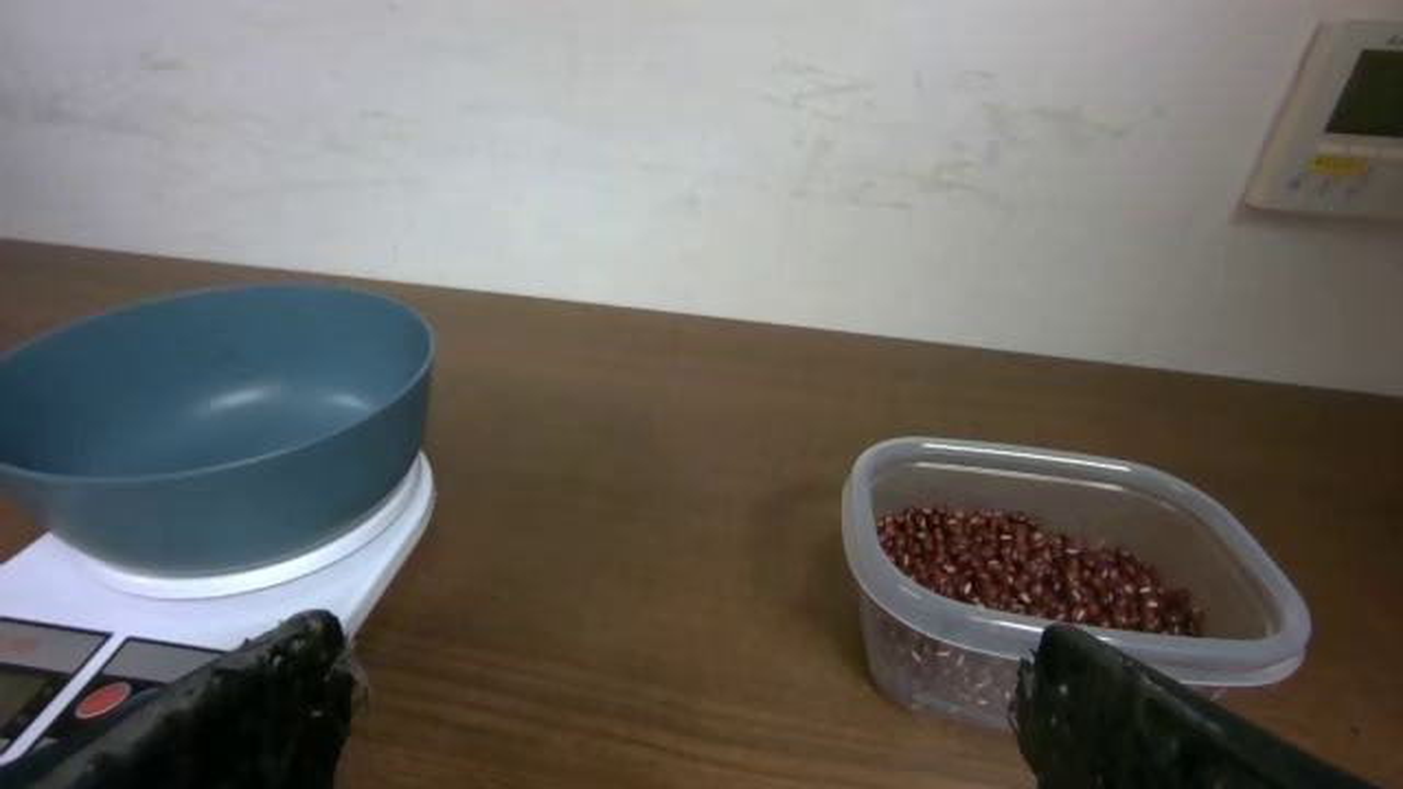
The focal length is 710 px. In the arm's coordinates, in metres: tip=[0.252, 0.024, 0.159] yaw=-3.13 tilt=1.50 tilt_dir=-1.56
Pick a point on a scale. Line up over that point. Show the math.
Scale: at (110, 632)
Where the gripper would land: below the image
Offset right in the image ≈ -0.218 m
Offset up in the image ≈ 0.125 m
Image right, in the arm's axes = (cos(yaw), sin(yaw)) = (cos(-3.13), sin(-3.13)) = (-1.000, -0.012)
Image up, in the arm's axes = (-sin(yaw), cos(yaw)) = (0.012, -1.000)
Move = offset right * image right + offset up * image up = -0.218 * (-1.000, -0.012) + 0.125 * (0.012, -1.000) = (0.220, -0.122) m
New position = tip + move = (0.252, 0.024) + (0.220, -0.122) = (0.472, -0.098) m
Length of the move = sqrt(0.220^2 + (-0.122)^2) = 0.252 m
Already lined up (within 0.02 m)? 0.252 >= 0.02, so no
